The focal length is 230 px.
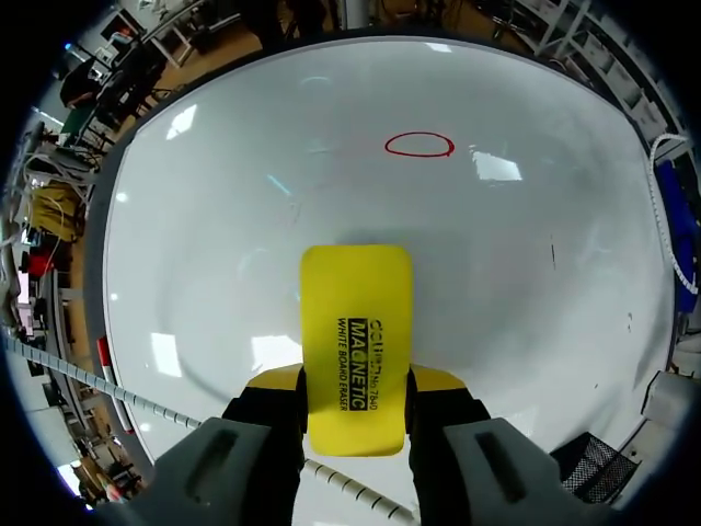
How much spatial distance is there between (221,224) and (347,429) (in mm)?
146

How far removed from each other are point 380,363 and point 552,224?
0.150 metres

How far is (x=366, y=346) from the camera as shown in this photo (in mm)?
90

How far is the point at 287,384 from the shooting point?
79 millimetres

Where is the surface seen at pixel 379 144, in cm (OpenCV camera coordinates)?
(1.5, -8.0, 13.3)

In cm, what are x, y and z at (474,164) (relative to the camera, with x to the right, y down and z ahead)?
(7.8, -6.8, 12.6)

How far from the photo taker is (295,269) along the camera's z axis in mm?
130

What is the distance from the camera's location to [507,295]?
11.8 centimetres

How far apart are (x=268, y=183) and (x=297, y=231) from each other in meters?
0.041

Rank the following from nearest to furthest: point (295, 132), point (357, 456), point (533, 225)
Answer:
point (357, 456)
point (533, 225)
point (295, 132)

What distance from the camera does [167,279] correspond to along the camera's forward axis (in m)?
0.140

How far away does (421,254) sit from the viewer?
12.5 cm

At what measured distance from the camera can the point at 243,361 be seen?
0.128 m

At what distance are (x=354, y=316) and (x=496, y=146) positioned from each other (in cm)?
15.1

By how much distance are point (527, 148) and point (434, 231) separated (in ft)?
0.371

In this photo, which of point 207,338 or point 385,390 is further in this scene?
point 207,338

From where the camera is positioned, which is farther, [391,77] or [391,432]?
[391,77]

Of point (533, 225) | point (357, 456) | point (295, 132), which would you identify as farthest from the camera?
point (295, 132)

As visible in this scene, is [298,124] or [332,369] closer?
[332,369]

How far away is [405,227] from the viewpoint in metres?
0.127

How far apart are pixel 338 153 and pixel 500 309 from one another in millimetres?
139

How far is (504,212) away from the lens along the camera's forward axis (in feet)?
0.400

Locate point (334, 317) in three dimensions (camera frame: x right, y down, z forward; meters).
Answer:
(-0.009, 0.020, 0.091)
